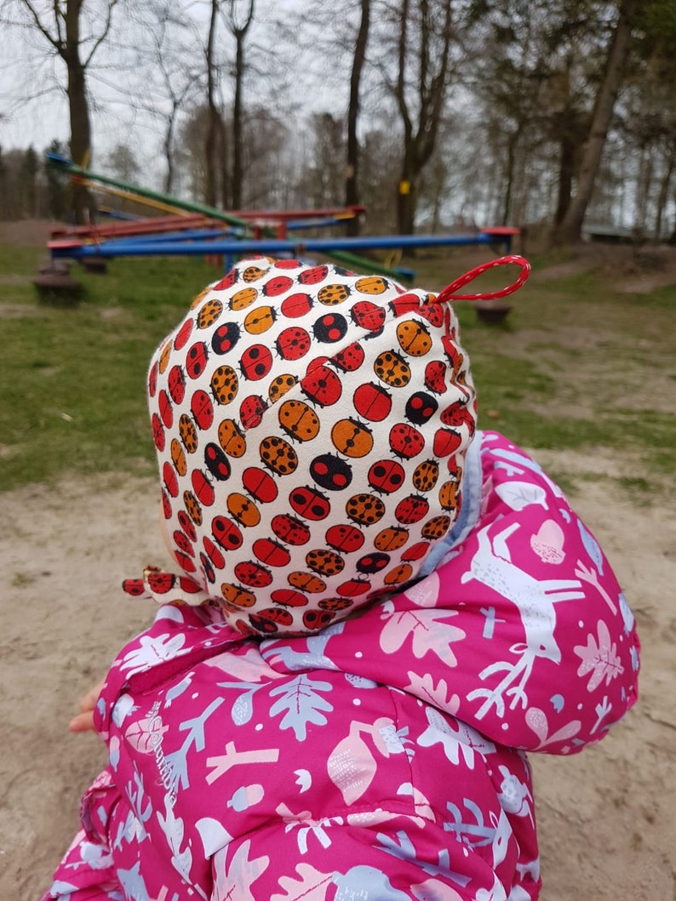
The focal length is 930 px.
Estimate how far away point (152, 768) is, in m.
0.496
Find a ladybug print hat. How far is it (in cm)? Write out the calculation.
Position in the image: (306, 441)
Edge pixels: (247, 634), (358, 276)
Apparent span = √((358 − 247)² + (634 − 276)²) = 375 px
Actual span ≈ 18.8 cm
Distance from the camera = focal length × actual span ÷ apparent span = 930 × 18.8 ÷ 375 = 46.6 cm
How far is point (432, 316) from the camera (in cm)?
47.5
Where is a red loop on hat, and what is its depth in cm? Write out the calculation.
Position in the image: (480, 271)
Edge pixels: (436, 297), (530, 265)
Apparent span = √((530 − 436)² + (297 − 265)²) = 99 px
Actual span ≈ 5.1 cm
Distance from the camera = focal length × actual span ÷ apparent span = 930 × 5.1 ÷ 99 = 47.9 cm
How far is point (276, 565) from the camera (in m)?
0.476
